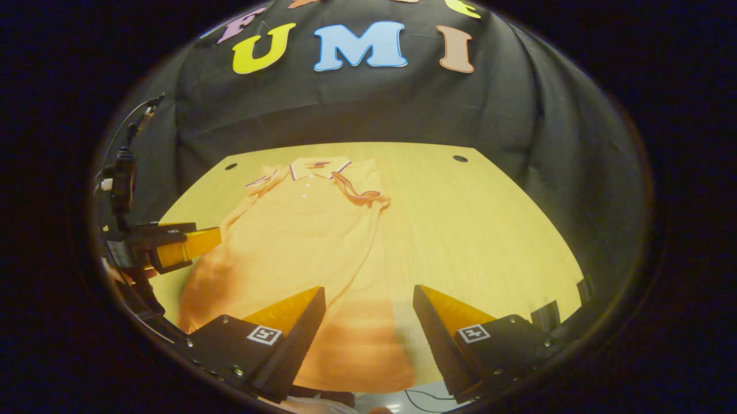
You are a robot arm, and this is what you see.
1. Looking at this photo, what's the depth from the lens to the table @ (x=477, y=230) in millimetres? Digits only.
301
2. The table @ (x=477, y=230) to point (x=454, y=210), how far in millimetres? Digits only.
70
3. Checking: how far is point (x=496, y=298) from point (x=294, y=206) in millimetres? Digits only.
405
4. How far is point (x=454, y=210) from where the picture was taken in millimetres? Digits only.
347
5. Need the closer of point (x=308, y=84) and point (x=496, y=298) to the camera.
point (x=496, y=298)
